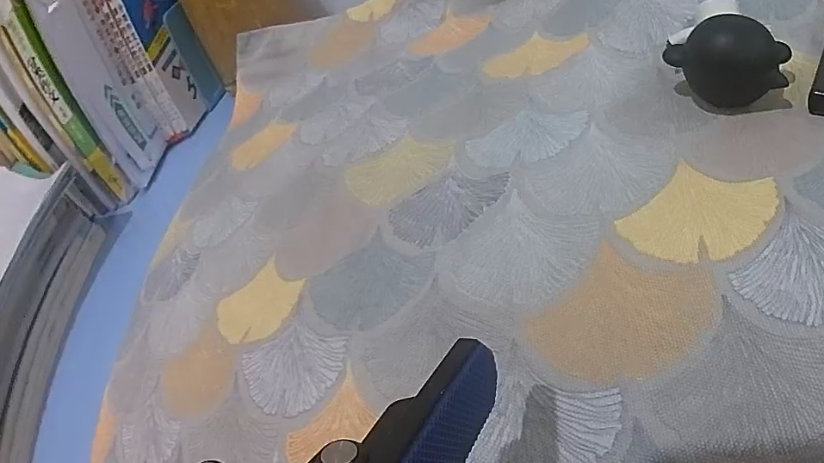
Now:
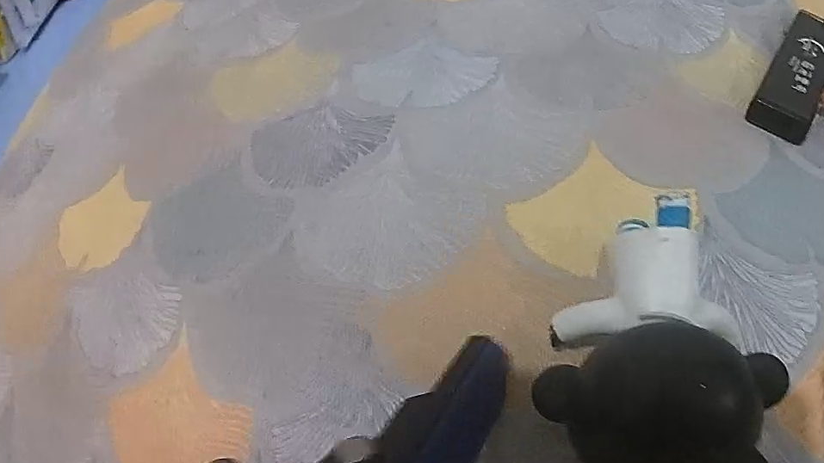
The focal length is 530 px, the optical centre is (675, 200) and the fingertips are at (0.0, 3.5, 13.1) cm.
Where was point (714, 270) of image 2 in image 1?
[799, 238]
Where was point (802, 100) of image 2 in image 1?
out of view
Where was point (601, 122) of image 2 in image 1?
[684, 142]
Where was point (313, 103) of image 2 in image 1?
[437, 177]
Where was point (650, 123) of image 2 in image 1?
[726, 134]
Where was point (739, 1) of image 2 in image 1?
[784, 15]
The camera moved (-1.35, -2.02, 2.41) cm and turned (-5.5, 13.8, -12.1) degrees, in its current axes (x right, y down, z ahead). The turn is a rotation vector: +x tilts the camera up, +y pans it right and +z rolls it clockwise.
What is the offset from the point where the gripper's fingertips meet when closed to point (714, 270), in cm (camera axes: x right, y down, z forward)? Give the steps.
Same point in image 1: (799, 238)
Lens distortion: small
With the camera's turn undone = (799, 238) rotated by (5.5, -13.8, 12.1) degrees = (665, 198)
Disparity in y = 198 - 270 = -72 px
Pixels from centre = 198 - 200 = -2 px
Depth = (focal length * move down - pixels from centre * move ahead) / disparity = (530 * (-2.02) - (-2) * 2.41) / (-72) = (-1070.6 - (-4.82)) / (-72) = -1065.78 / (-72) = 14.8 cm
Right of the camera = (x - centre x) * depth / focal length = (714 - 675) * 14.8 / 530 = 1.1 cm
Down from the camera = (y - centre y) * depth / focal length = (270 - 200) * 14.8 / 530 = 2.0 cm
Offset = (right, down, depth) - fingertips = (1.1, 2.0, 14.8) - (0.0, 3.5, 13.1) = (1.1, -1.5, 1.7) cm
Between the fingers? no
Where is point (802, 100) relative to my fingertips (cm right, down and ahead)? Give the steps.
Same point in image 1: out of view, so can't triangulate
Estimated depth ~ 19.0 cm
Right of the camera ~ 4.7 cm
Down from the camera ~ -3.7 cm
Offset = (right, down, depth) - fingertips = (4.7, -3.7, 19.0) - (0.0, 3.5, 13.1) = (4.7, -7.2, 5.9) cm
Between the fingers? no
